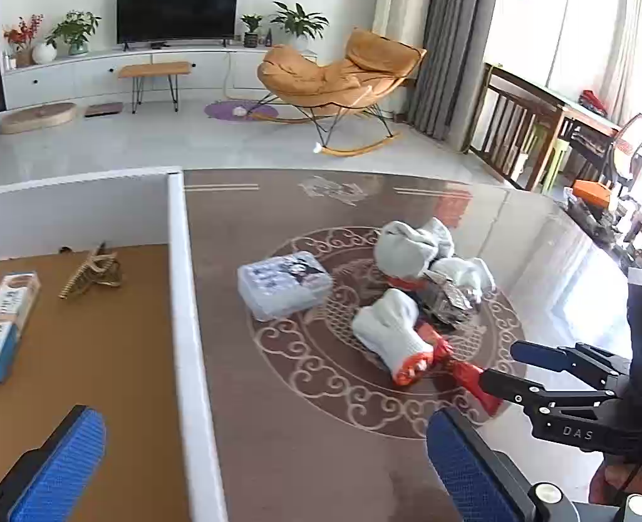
Prompt: Camera distance of the red packet at (467, 372)? (in cm) Answer in JSON.
Response: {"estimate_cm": 36.4}

Prompt: the camera and the blue-and-white carton at (0, 328) less than 20 cm apart? Answer in JSON.
Response: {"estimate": false}

Prompt: Now determine: point (481, 463) or point (170, 138), which is farther from the camera? Answer in JSON.
Response: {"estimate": "point (170, 138)"}

Prompt: So how far away from us is point (524, 105) in this picture? (in cm) Answer in JSON.
Response: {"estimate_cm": 202.8}

Prompt: Point (395, 172) is it farther from camera than point (359, 382)? Answer in JSON.
Response: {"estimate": true}

Prompt: Estimate how far from the lens point (89, 261) is. (in cm) Answer in JSON.
Response: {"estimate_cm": 38.2}

